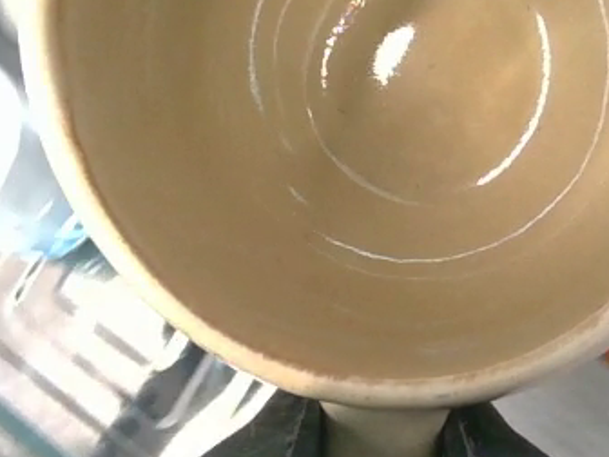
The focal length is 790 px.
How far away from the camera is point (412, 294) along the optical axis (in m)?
0.122

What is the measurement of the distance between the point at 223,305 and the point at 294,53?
5.3cm

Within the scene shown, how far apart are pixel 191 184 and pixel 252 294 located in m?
0.020

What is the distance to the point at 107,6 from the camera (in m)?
0.106

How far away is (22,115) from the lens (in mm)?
397

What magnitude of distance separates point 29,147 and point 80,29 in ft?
1.037

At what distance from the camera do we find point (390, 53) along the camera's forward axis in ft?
0.463

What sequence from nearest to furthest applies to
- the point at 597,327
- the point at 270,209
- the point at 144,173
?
1. the point at 597,327
2. the point at 144,173
3. the point at 270,209

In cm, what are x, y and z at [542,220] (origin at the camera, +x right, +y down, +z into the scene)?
(3.8, -0.1, 12.1)

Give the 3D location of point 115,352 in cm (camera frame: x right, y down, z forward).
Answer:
(-10.4, 7.0, 45.1)

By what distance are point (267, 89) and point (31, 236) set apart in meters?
0.320

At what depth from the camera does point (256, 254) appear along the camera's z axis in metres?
0.123

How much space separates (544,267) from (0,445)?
428 mm

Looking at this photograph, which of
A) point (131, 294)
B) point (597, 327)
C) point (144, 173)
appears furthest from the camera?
point (131, 294)

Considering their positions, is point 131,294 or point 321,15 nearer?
point 321,15

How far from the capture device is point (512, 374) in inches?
3.68

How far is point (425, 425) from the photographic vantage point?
0.110 m

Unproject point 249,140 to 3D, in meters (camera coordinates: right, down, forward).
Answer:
(-0.009, -0.015, 0.136)

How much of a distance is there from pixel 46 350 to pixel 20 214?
0.319ft

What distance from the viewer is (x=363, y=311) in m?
0.118

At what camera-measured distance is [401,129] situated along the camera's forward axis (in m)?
0.143

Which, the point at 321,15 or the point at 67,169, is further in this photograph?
the point at 321,15
